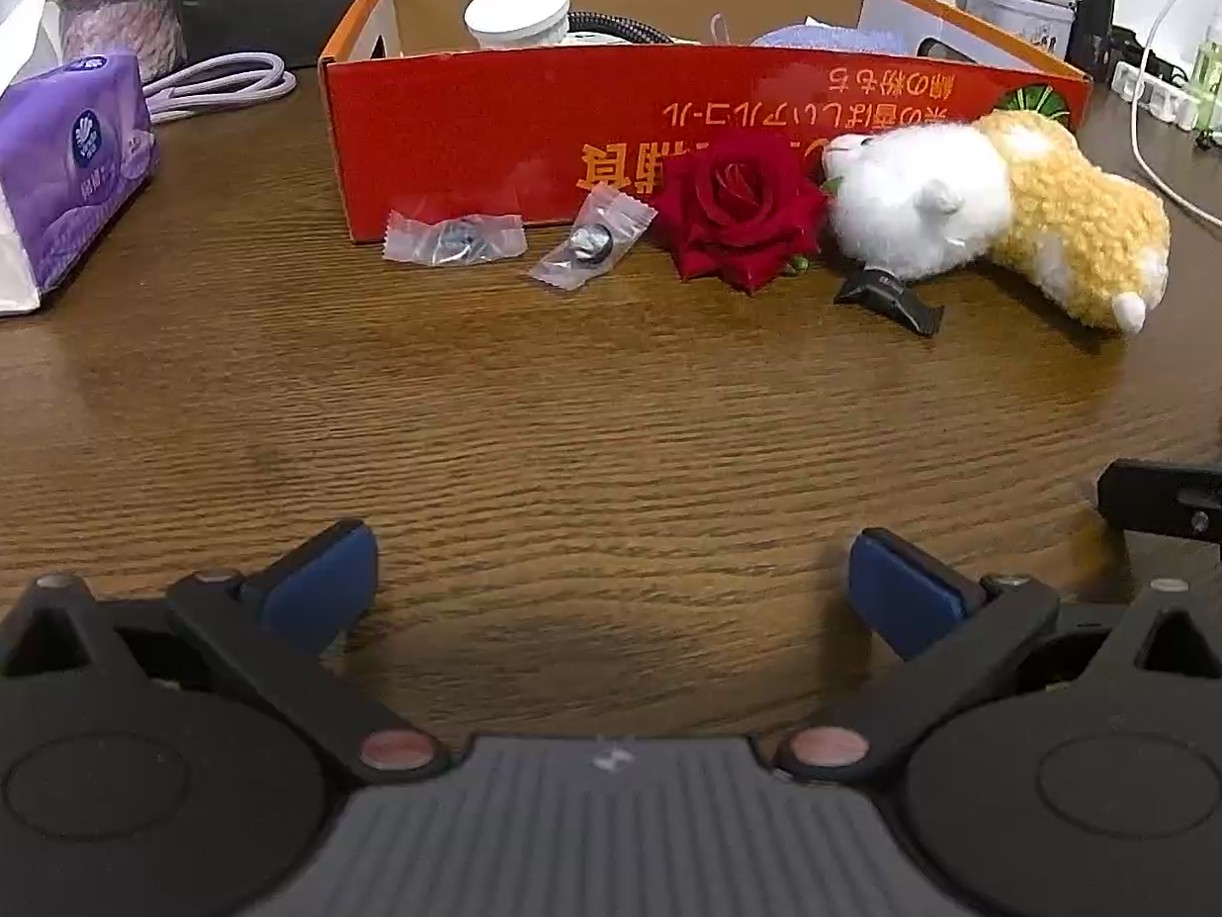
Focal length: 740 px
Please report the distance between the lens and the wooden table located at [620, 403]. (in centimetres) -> The wooden table located at [620, 403] sits about 20.0 centimetres away.
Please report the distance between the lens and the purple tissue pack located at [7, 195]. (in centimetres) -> The purple tissue pack located at [7, 195] sits about 19.6 centimetres away.
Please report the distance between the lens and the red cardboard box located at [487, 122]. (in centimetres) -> The red cardboard box located at [487, 122] sits about 24.2 centimetres away.
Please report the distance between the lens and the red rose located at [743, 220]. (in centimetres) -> The red rose located at [743, 220] sits about 23.9 centimetres away.
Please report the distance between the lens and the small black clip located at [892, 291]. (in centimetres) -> The small black clip located at [892, 291] sits about 23.5 centimetres away.
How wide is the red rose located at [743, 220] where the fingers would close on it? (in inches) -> Maybe 2.2 inches.
